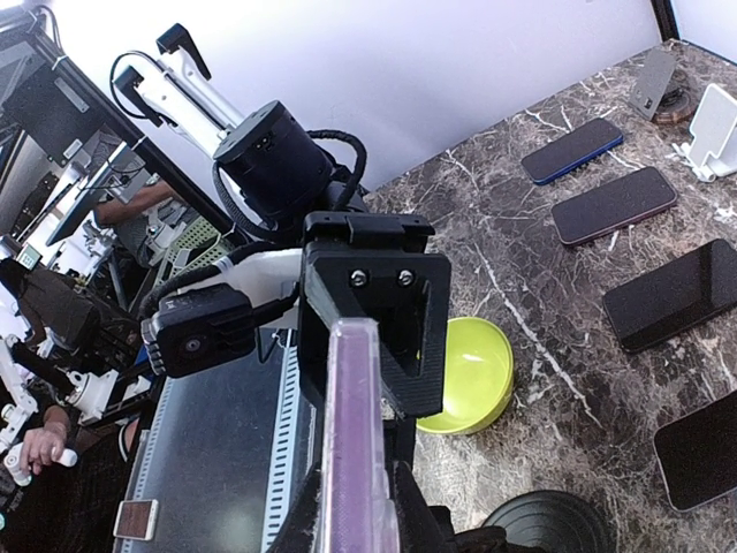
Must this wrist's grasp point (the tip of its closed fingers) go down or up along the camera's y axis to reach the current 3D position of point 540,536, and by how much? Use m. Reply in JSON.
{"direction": "down", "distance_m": 0.143}

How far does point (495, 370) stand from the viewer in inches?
13.50

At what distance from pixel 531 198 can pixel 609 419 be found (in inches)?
11.87

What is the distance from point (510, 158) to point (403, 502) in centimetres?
57.3

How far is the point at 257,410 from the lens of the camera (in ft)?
1.739

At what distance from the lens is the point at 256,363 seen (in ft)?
1.984

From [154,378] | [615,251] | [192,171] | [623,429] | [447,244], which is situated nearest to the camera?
[623,429]

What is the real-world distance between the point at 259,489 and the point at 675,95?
0.761 metres

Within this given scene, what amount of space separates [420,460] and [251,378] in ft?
1.086

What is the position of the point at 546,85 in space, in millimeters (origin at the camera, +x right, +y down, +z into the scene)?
(348, -353, 613)

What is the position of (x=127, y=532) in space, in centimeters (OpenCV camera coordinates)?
(-40.0, 44.2, 50.5)

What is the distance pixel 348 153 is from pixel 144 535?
0.770 m

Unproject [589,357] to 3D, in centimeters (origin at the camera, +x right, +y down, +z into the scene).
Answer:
(20.6, 7.1, 30.6)

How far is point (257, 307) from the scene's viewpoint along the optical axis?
195mm

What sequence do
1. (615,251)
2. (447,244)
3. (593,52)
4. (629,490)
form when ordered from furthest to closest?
(593,52) > (447,244) > (615,251) > (629,490)

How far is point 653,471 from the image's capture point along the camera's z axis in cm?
21.2

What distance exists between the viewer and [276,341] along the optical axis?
0.607m

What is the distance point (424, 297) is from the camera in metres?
0.176

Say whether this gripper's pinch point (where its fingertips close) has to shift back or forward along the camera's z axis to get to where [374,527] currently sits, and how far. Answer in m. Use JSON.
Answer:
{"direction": "back", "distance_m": 0.034}

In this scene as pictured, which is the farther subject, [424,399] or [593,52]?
[593,52]

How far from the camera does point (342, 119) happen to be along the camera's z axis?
2.240 feet

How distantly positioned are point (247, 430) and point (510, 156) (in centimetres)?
55.8

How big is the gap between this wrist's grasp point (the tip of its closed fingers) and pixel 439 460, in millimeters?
277

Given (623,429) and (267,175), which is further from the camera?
(623,429)

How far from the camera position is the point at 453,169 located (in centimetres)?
61.8

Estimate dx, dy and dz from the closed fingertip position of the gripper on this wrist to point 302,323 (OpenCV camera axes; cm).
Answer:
(-2.8, -3.0, 9.9)

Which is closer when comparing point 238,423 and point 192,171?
point 238,423
